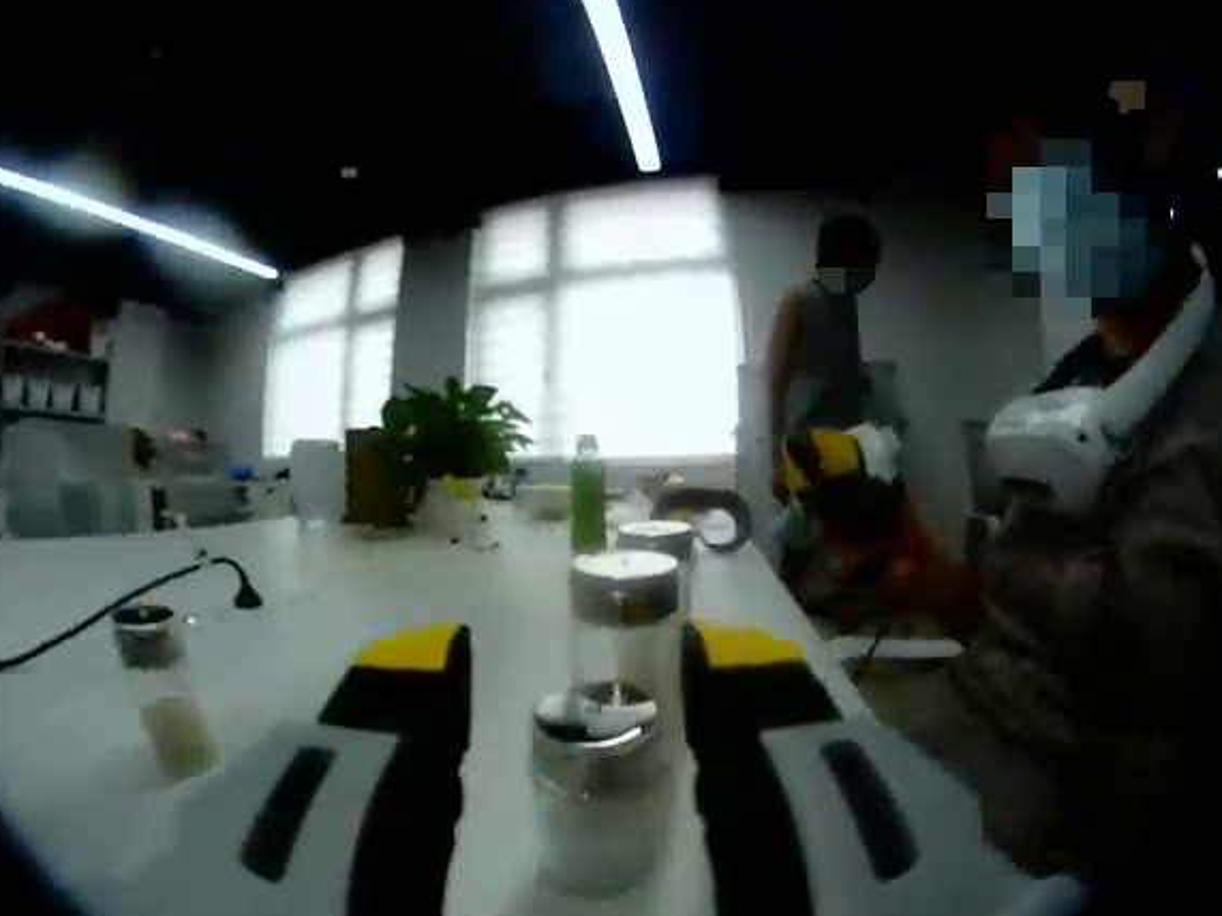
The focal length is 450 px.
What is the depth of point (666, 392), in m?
2.579
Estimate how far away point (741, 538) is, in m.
0.717
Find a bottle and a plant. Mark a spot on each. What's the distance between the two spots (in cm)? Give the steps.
Bottle: pixel (589, 467), depth ≈ 77.1 cm
Plant: pixel (461, 433), depth ≈ 100.5 cm
Offset across the image ≈ 29.5 cm
Depth offset = 100.5 - 77.1 = 23.4 cm
Distance = √(offset across the image² + depth offset²) = √(29.5² + 23.4²) = 37.7 cm
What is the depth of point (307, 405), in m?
3.402
